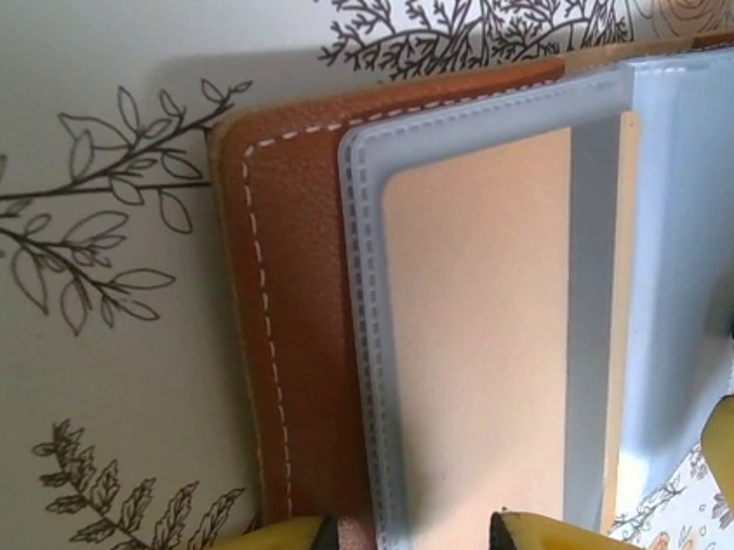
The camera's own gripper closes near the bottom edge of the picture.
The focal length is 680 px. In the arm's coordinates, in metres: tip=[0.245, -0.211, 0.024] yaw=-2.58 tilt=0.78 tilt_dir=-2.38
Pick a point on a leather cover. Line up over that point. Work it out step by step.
Leather cover: pixel (273, 155)
Where the gripper would land: (400, 534)
Offset right in the picture ≈ -0.014 m
Offset up in the picture ≈ 0.054 m
Picture right, in the arm's axes = (cos(yaw), sin(yaw)) = (cos(-2.58), sin(-2.58)) = (-0.846, -0.533)
Picture up, in the arm's axes = (-sin(yaw), cos(yaw)) = (0.533, -0.846)
Move = offset right · picture right + offset up · picture up = -0.014 · (-0.846, -0.533) + 0.054 · (0.533, -0.846) = (0.041, -0.038) m
Goal = tip + move = (0.245, -0.211) + (0.041, -0.038) = (0.286, -0.249) m
Length of the move = √(0.041² + (-0.038)²) = 0.056 m
Lined up already (within 0.02 m)? 0.056 ≥ 0.02, so no
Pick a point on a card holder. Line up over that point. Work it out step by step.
Card holder: pixel (517, 359)
Where the gripper would land: (400, 534)
Offset right in the picture ≈ 0.024 m
Offset up in the picture ≈ 0.019 m
Picture right, in the arm's axes = (cos(yaw), sin(yaw)) = (cos(-2.58), sin(-2.58)) = (-0.846, -0.533)
Picture up, in the arm's axes = (-sin(yaw), cos(yaw)) = (0.533, -0.846)
Move = offset right · picture right + offset up · picture up = 0.024 · (-0.846, -0.533) + 0.019 · (0.533, -0.846) = (-0.010, -0.029) m
Goal = tip + move = (0.245, -0.211) + (-0.010, -0.029) = (0.235, -0.240) m
Length of the move = √((-0.010)² + (-0.029)²) = 0.031 m
Lined up already (within 0.02 m)? 0.031 ≥ 0.02, so no
